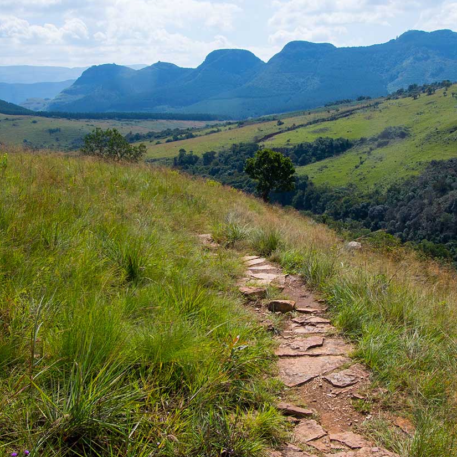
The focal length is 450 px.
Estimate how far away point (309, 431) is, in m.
2.924
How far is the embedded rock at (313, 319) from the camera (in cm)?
482.4
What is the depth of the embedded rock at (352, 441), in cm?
291.0
